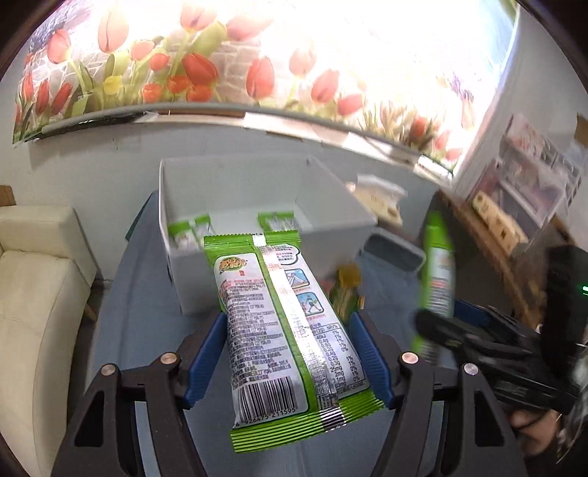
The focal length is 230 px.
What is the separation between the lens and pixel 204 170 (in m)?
0.342

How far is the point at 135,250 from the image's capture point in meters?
0.306

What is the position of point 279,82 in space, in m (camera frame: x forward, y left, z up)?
(0.378, 0.022, 0.361)

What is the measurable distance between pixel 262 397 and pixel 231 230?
329 millimetres

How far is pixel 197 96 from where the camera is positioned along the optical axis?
357mm

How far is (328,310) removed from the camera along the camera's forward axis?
0.119 meters

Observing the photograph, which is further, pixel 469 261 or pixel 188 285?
pixel 469 261

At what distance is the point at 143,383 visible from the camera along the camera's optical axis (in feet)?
0.201

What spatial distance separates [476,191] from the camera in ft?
2.084

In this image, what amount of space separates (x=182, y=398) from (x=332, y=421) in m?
0.063

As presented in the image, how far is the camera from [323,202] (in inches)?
16.59

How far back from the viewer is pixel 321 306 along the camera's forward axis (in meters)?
0.120

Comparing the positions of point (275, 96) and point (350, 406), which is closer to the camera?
point (350, 406)

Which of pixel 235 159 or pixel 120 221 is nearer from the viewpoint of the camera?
pixel 235 159

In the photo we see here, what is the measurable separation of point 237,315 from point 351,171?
0.570 m

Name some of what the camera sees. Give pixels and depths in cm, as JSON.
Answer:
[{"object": "white box", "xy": [239, 189], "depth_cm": 40.3}]

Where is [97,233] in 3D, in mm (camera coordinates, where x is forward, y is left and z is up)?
(571, 665, 69)

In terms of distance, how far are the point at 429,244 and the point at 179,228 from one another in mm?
354
